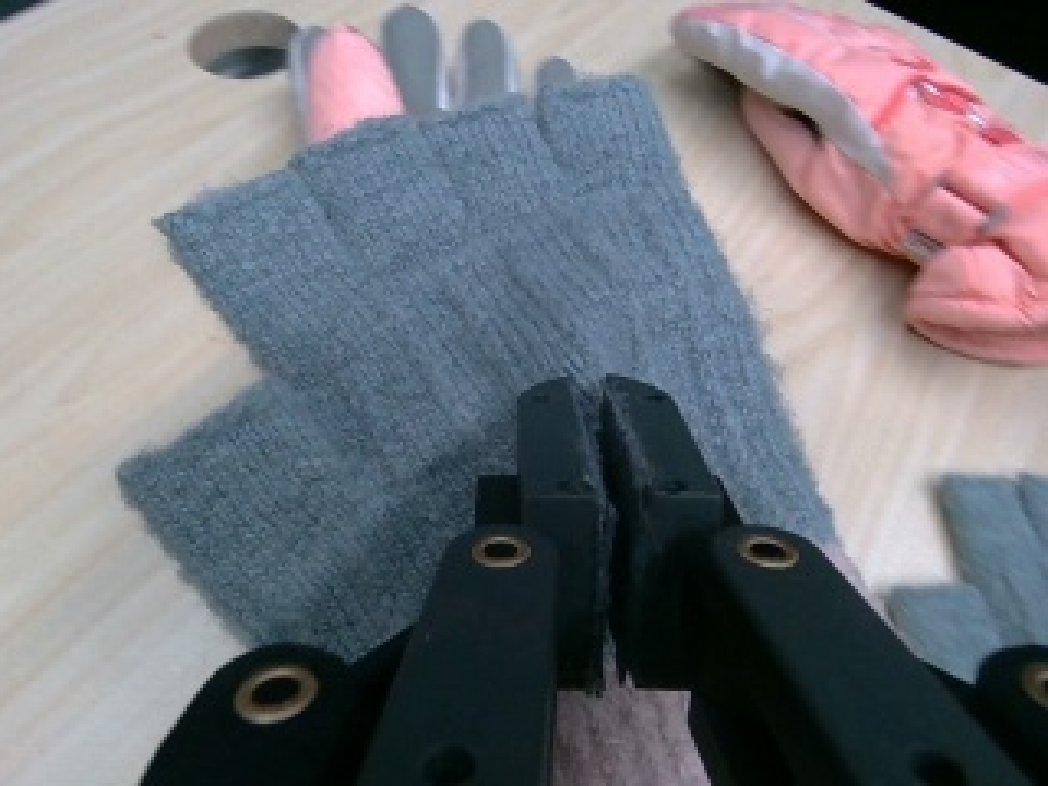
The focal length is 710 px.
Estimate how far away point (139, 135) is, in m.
0.278
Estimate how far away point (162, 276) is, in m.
0.245
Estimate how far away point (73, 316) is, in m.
0.234
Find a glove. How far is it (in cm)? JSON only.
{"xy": [1046, 260], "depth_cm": 22.8}
